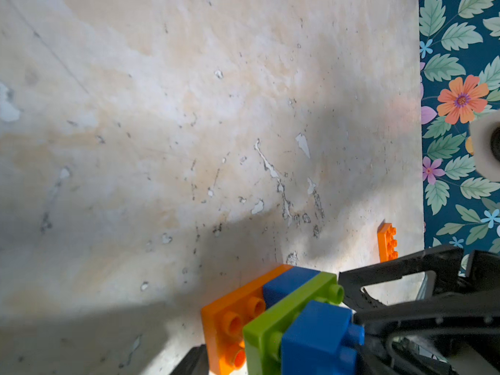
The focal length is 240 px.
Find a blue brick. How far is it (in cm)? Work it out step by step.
Location: (319, 340)
Edges: (281, 363), (355, 374)
Size in pixels = sqrt((355 - 281)**2 + (374 - 363)**2) = 75 px
Actual size ~ 2.5 cm
Depth = focal length * actual size / size in pixels = 240 * 2.5 / 75 = 8.0 cm
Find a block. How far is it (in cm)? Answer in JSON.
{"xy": [263, 333], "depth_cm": 8.7}
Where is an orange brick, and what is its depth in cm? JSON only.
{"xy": [385, 236], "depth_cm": 30.8}
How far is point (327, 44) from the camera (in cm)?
20.4
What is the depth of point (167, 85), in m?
0.101
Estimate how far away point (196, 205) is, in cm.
11.3
